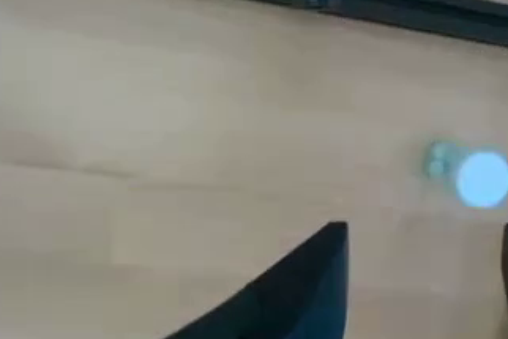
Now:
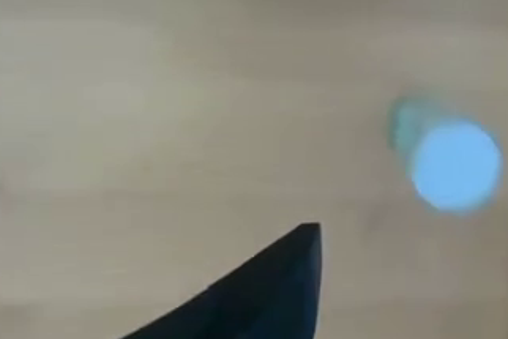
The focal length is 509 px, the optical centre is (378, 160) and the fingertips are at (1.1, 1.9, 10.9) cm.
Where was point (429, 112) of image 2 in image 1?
[454, 151]
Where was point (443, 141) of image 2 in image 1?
[462, 173]
